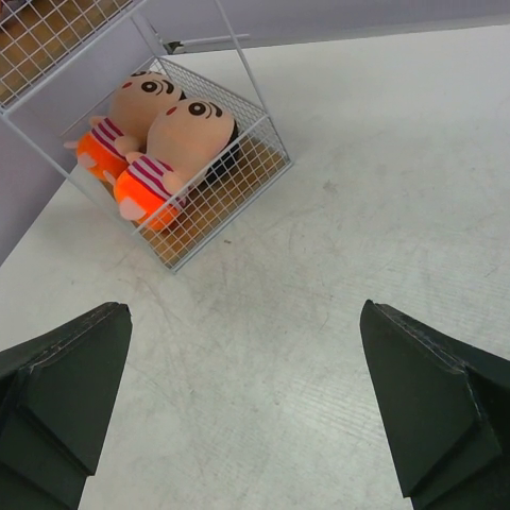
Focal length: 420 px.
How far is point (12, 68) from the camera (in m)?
0.30
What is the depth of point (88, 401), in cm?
11.1
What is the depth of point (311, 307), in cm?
39.3
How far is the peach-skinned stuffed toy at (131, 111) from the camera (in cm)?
57.2
